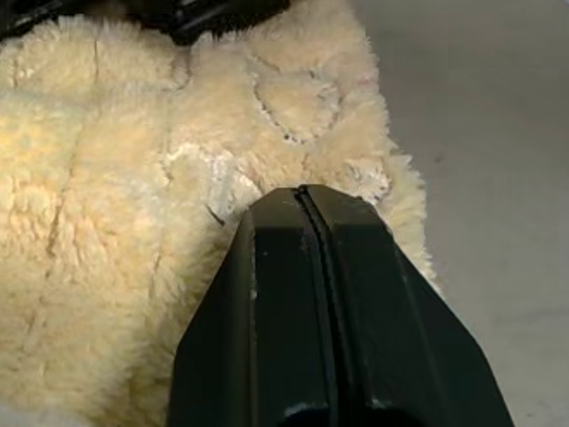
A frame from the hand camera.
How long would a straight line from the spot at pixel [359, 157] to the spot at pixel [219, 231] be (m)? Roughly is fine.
0.03 m
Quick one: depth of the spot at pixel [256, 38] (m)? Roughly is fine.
0.13 m
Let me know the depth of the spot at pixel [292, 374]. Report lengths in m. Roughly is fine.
0.06 m
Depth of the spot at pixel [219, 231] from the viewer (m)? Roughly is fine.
0.09 m
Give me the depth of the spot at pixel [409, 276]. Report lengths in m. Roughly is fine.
0.07 m
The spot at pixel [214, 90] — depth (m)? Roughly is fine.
0.11 m
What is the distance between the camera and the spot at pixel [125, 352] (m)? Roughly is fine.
0.08 m
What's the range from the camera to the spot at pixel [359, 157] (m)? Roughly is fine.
0.11 m
